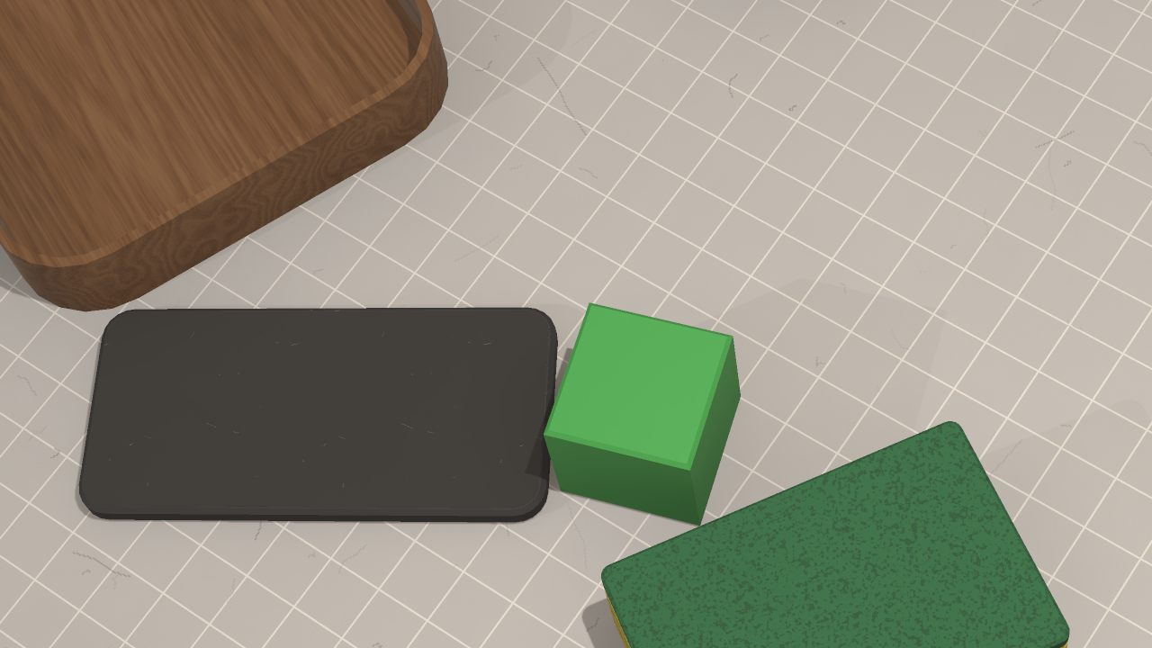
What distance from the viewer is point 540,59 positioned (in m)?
0.813

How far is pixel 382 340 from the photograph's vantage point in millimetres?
763

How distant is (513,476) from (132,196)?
0.169 meters

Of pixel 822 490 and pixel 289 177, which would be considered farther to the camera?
pixel 289 177

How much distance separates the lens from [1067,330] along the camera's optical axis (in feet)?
2.449

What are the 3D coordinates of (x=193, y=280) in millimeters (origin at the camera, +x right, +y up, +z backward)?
(-124, 14, -790)

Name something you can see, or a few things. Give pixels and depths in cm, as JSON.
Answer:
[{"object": "cube", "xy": [643, 413], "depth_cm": 70.1}]

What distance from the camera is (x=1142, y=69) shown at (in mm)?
785

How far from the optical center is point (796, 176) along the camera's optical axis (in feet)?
2.565

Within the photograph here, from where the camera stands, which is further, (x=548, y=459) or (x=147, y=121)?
(x=147, y=121)

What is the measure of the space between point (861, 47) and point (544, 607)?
217mm

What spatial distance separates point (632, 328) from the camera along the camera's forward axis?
2.343ft

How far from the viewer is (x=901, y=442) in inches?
27.43

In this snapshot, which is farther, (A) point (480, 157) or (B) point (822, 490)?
(A) point (480, 157)

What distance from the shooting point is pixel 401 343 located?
29.99 inches

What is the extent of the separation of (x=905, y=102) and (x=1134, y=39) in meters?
0.077

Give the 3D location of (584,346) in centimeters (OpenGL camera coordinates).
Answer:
(0.2, -0.7, -71.3)

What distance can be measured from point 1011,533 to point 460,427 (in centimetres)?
17.2
